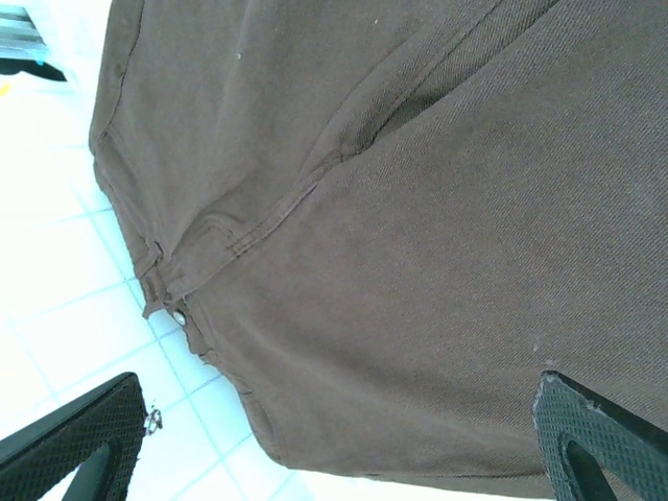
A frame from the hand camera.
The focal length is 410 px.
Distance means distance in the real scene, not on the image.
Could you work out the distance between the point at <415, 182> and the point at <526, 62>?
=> roughly 0.077 metres
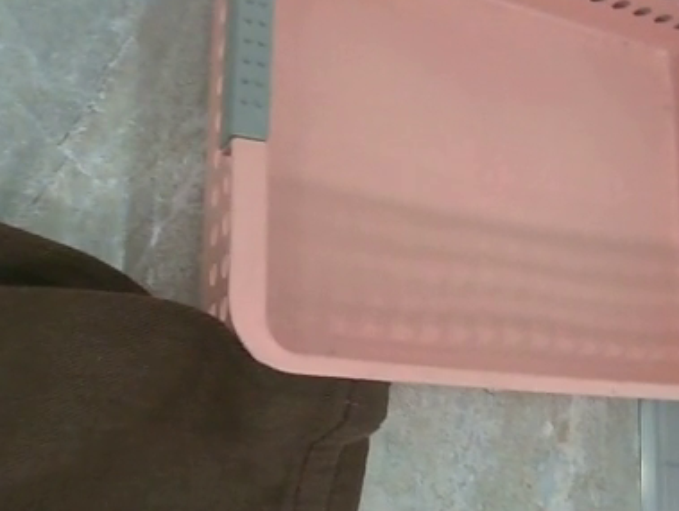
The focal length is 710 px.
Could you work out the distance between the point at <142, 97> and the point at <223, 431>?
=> roughly 0.134 metres
